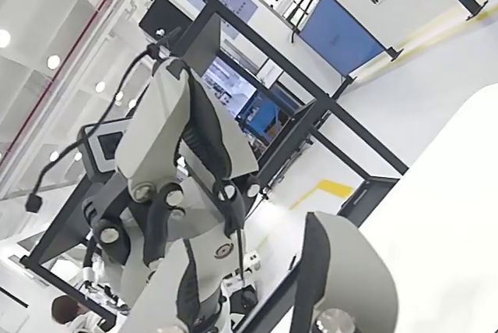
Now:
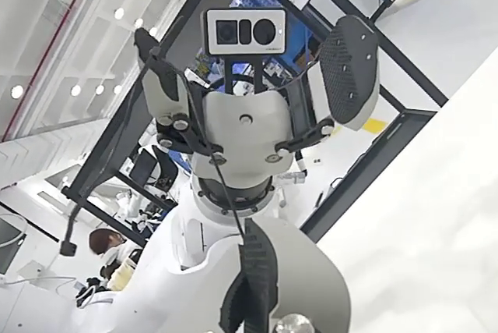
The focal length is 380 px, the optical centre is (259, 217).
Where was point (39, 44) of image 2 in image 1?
[17, 115]
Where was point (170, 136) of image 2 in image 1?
moved
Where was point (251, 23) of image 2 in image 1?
moved
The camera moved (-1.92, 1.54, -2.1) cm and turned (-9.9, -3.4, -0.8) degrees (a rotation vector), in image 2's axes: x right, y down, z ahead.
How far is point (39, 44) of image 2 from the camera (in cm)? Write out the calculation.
In image 1: (17, 115)
Lens distortion: too large to triangulate
Depth ≈ 425.3 cm
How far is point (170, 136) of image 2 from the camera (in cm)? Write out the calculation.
In image 1: it moved, so can't triangulate
Depth ≈ 24.3 cm
